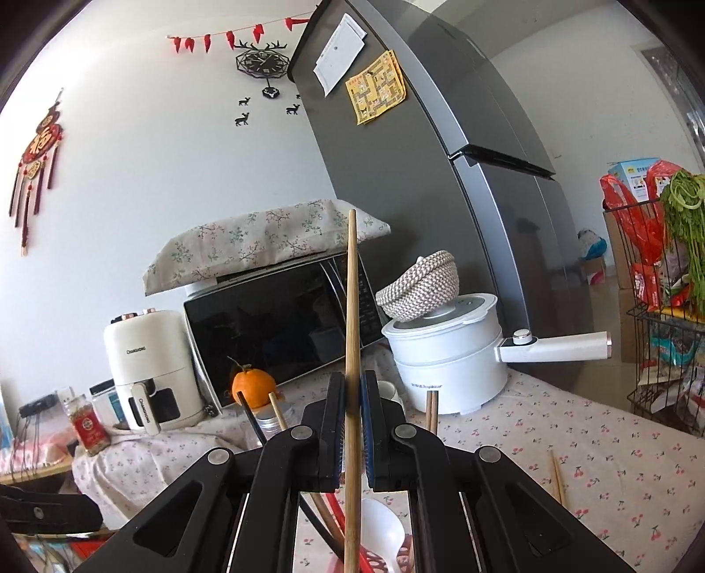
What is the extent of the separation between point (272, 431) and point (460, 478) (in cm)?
33.2

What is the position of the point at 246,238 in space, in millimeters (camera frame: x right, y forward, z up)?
(-231, 534, 153)

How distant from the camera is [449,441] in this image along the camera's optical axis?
1.234 feet

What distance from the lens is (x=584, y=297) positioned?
836mm

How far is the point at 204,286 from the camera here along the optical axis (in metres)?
0.496

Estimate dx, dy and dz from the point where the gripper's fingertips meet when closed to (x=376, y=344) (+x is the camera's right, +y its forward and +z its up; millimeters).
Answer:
(60, 626, -61)

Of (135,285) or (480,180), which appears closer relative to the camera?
(480,180)

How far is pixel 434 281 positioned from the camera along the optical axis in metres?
0.450

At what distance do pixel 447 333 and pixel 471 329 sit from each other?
41mm

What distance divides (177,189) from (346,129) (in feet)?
2.107

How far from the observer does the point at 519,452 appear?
28.4cm

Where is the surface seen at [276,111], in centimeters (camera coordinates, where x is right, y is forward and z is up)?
(-34.6, 93.6, 88.2)

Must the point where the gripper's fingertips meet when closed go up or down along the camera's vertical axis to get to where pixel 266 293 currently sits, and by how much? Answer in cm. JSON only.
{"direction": "up", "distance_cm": 7.3}

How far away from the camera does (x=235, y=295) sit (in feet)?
1.750

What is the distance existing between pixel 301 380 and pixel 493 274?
0.516 m

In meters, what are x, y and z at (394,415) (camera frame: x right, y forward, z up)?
(0.014, 0.090, -0.037)

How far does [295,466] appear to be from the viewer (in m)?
0.067

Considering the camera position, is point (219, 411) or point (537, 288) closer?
point (219, 411)

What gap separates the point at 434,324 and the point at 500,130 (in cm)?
67.0

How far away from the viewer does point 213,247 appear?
0.498 m

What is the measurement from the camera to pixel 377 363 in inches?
28.76

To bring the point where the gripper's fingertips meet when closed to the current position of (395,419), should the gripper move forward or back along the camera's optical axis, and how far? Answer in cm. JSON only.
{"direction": "back", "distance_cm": 4.2}

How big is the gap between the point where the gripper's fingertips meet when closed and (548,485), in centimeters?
28.6

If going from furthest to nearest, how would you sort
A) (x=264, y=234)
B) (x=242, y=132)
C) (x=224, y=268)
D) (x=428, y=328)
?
1. (x=242, y=132)
2. (x=264, y=234)
3. (x=224, y=268)
4. (x=428, y=328)

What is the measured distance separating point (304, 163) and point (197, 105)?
0.602 metres

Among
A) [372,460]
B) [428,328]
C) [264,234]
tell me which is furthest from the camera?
[264,234]

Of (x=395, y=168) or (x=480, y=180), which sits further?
(x=395, y=168)
